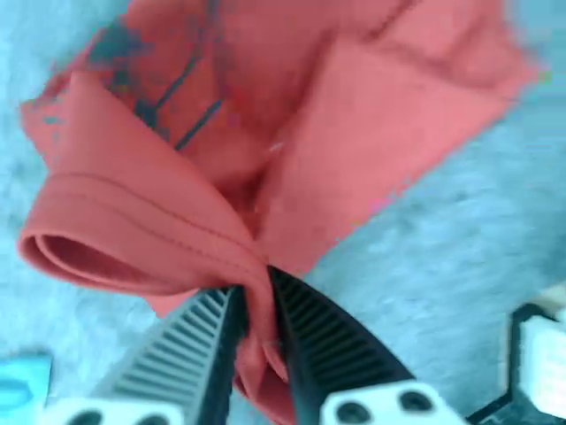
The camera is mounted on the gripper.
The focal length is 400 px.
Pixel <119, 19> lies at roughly 18 centimeters from the camera.
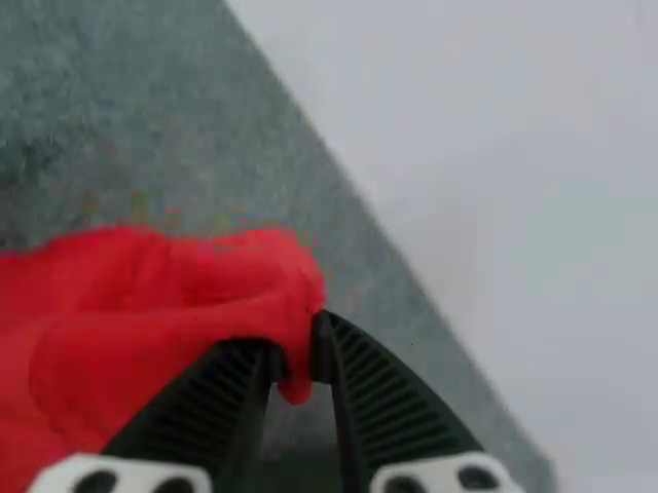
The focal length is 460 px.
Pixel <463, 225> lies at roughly 49 centimeters from the camera.
